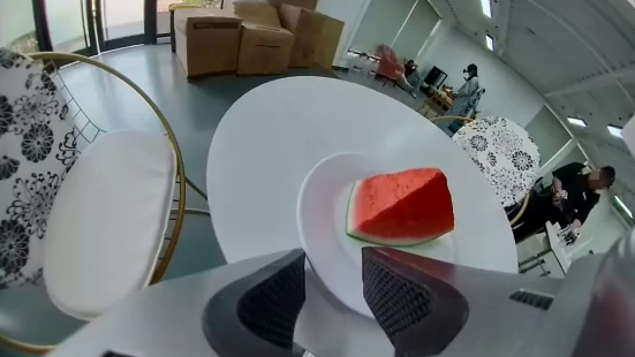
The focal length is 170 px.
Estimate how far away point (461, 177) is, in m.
0.287
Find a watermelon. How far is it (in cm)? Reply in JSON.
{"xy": [402, 207], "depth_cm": 12.7}
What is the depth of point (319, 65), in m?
2.774
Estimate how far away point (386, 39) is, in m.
3.473
